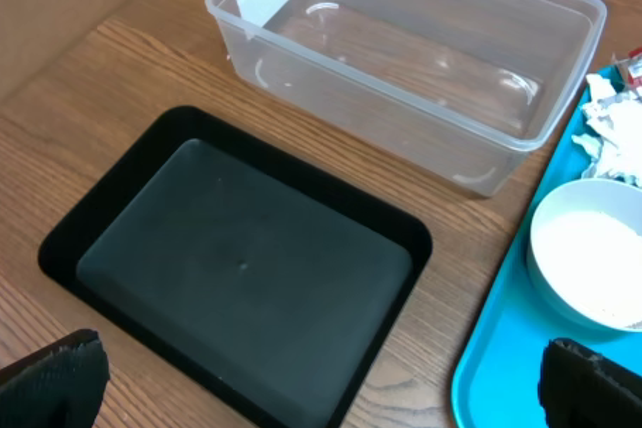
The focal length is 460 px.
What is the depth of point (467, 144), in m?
0.360
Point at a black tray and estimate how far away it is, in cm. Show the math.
Pixel: (249, 263)
Edges: (89, 192), (379, 346)
Apparent size = sqrt((379 - 89)^2 + (346 - 192)^2) = 328 px
Real size ≈ 27.1 cm
Distance from the camera = focal length * real size / apparent size = 460 * 27.1 / 328 = 38.0 cm
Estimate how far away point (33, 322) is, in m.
0.374
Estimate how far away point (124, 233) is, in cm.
40.8
